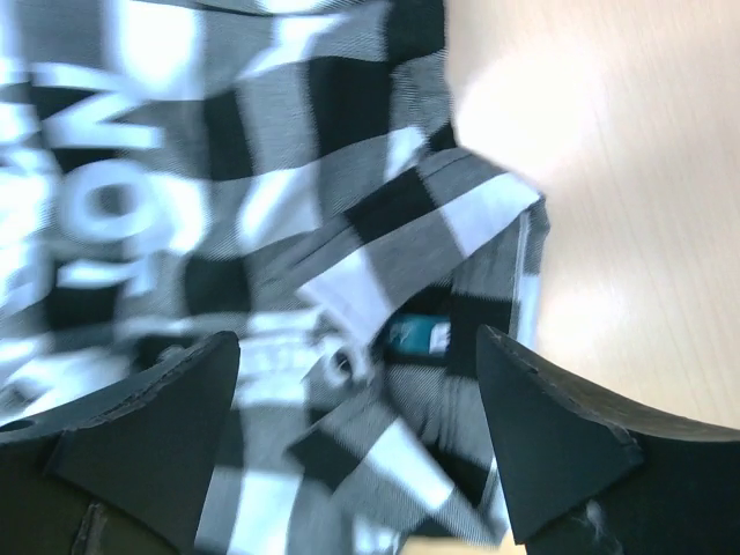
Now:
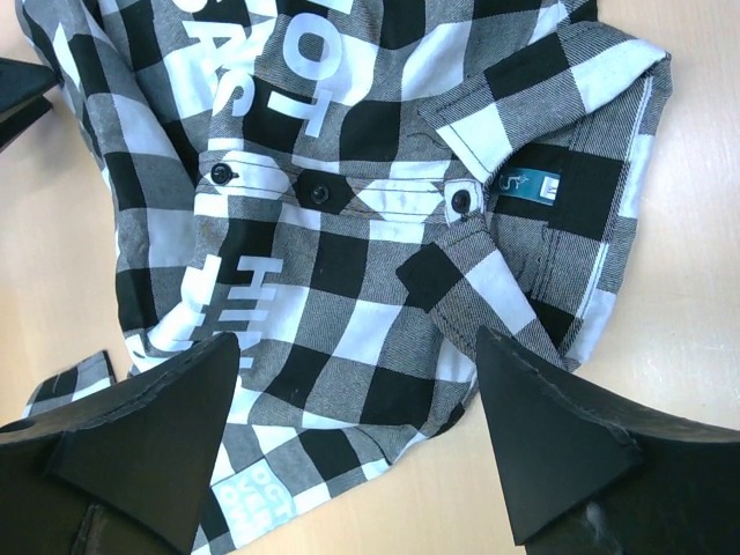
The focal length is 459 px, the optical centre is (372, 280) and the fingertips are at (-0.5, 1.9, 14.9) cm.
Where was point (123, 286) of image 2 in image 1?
out of view
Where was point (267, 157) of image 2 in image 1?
[85, 352]
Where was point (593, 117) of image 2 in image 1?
[473, 256]
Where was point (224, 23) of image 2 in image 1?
out of view
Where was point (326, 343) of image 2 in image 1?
[215, 540]
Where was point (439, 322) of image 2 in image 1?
[347, 502]
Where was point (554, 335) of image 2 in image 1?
[472, 492]
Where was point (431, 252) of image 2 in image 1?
[325, 436]
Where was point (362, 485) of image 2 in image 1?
out of view
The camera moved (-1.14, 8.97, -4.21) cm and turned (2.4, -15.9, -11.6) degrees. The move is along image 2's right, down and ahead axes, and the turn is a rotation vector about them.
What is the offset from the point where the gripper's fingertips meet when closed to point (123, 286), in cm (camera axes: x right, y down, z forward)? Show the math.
Match in image 1: out of view, so can't triangulate
Depth by eye ≈ 28.6 cm
Right of the camera ≈ -15.7 cm
Down from the camera ≈ 0.3 cm
Offset = (right, down, depth) − fingertips = (-15.7, 0.3, 28.6) − (-0.5, 1.9, 14.9) = (-15.2, -1.6, 13.7) cm
Between the fingers? no
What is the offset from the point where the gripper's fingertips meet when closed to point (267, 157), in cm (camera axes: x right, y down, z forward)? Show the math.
Match in image 1: (85, 352)
Lens distortion: small
Corrected for the turn = (85, 352) rotated by (-2.4, 15.9, 11.6) degrees = (229, 321)
Shift in y = 321 − 157 = 164 px
Pixels from centre = 321 − 280 = 41 px
Depth = (focal length × move down − pixels from centre × move ahead) / shift = (459 × 8.97 − 41 × (-4.21)) / 164 = (4117.23 − (-172.61)) / 164 = 4289.84 / 164 = 26.2 cm
Right of the camera = (x − centre x) × depth / focal length = (267 − 372) × 26.2 / 459 = -6.0 cm
Down from the camera = (y − centre y) × depth / focal length = (157 − 280) × 26.2 / 459 = -7.0 cm
Offset = (right, down, depth) − fingertips = (-6.0, -7.0, 26.2) − (-0.5, 1.9, 14.9) = (-5.5, -8.9, 11.3) cm
Between the fingers? no
